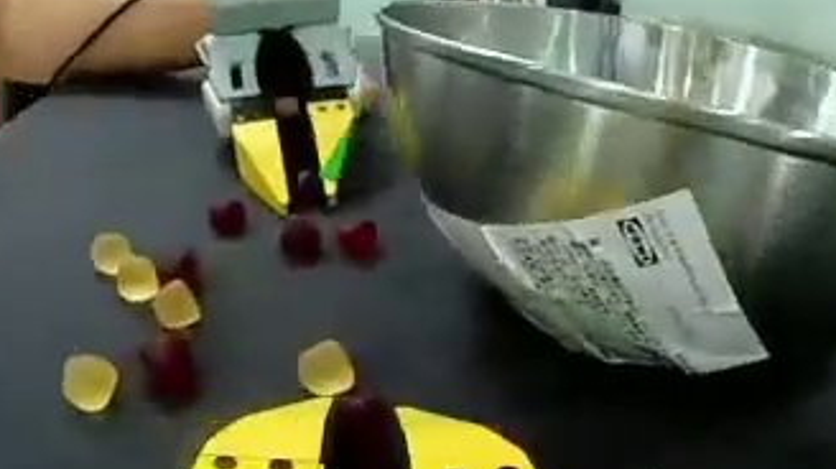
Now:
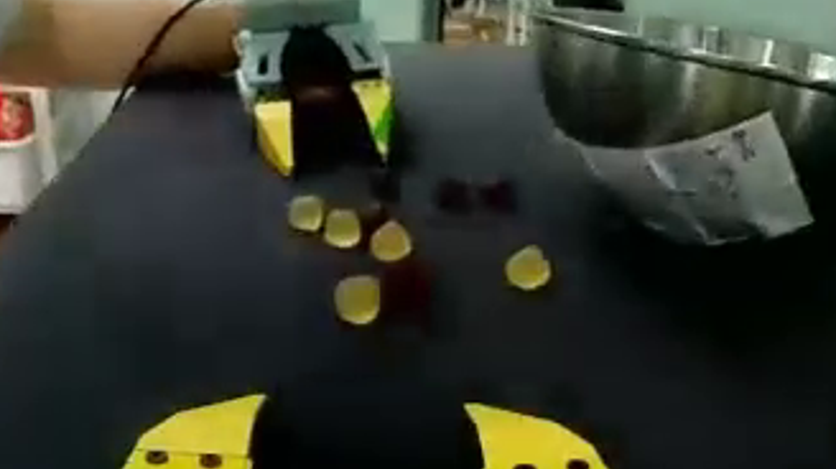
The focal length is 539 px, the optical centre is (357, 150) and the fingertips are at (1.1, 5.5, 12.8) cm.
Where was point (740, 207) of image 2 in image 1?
[638, 329]
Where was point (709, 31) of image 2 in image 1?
[670, 39]
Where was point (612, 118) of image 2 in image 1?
[467, 175]
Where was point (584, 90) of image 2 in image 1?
[431, 133]
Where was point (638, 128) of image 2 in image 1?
[504, 192]
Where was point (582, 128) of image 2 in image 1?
[434, 186]
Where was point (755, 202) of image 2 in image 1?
[663, 326]
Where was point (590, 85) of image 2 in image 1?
[437, 126]
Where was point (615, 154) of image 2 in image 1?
[467, 228]
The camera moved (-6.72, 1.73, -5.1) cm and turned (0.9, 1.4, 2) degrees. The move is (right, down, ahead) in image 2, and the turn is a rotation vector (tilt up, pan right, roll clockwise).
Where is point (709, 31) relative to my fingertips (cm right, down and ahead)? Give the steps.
Same point in image 1: (670, 39)
Lens distortion: too large to triangulate
Depth ≈ 24.9 cm
Right of the camera ≈ 19.6 cm
Down from the camera ≈ -6.6 cm
Offset = (right, down, depth) - fingertips = (19.6, -6.6, 24.9) - (1.1, 5.5, 12.8) = (18.5, -12.1, 12.1) cm
Between the fingers? no
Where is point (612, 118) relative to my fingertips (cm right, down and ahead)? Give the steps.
Same point in image 1: (467, 175)
Lens distortion: too large to triangulate
Depth ≈ 17.0 cm
Right of the camera ≈ 8.7 cm
Down from the camera ≈ -1.1 cm
Offset = (right, down, depth) - fingertips = (8.7, -1.1, 17.0) - (1.1, 5.5, 12.8) = (7.6, -6.6, 4.2) cm
Between the fingers? no
